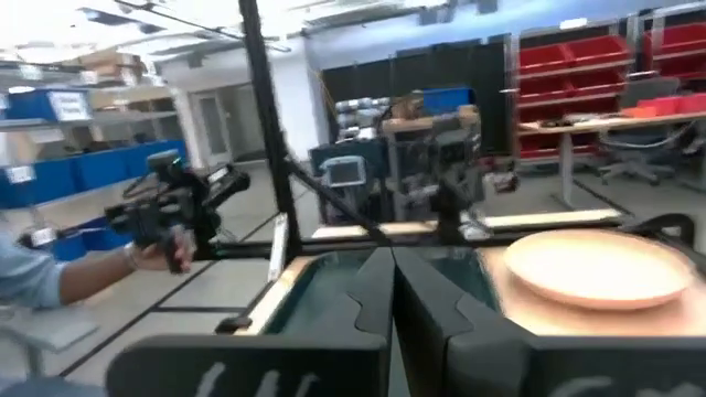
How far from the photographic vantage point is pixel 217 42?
449.4 cm

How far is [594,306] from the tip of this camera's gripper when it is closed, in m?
0.49

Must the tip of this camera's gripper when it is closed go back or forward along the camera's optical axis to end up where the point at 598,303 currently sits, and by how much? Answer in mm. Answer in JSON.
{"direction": "forward", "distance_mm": 359}

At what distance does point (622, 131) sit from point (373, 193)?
2234 mm

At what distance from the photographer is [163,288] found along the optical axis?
2.81 meters

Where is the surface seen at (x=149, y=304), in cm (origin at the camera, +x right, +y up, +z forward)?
(-146.7, -75.4, 254.9)

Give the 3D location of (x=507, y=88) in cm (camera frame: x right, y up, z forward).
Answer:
(153.3, 110.5, 354.4)

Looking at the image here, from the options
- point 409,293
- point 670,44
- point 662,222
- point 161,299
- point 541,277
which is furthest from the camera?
point 670,44

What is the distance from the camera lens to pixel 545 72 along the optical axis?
3378mm

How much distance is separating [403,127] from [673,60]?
2.68 m

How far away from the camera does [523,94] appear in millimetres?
3498

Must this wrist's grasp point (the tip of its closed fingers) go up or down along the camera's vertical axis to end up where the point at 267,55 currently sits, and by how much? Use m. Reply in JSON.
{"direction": "up", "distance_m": 0.286}

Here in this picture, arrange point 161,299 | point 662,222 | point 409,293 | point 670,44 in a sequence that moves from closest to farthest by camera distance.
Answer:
point 409,293 → point 662,222 → point 161,299 → point 670,44

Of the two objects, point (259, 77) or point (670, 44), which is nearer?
point (259, 77)

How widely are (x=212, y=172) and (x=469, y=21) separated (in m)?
4.04

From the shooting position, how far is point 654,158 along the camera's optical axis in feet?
10.61

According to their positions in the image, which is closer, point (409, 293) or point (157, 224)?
point (409, 293)

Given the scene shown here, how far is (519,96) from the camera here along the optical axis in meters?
3.51

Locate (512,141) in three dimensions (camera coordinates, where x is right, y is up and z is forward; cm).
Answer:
(161.5, 59.3, 363.5)

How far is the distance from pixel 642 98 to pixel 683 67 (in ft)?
2.19

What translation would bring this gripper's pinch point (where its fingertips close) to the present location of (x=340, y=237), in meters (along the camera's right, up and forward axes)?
(-0.042, -0.068, 0.711)

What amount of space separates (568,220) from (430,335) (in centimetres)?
79.7

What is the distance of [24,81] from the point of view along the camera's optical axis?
2.69 m

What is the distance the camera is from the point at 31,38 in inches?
125.48

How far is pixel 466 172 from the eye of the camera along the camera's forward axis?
554 millimetres

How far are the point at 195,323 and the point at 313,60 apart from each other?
355.7 cm
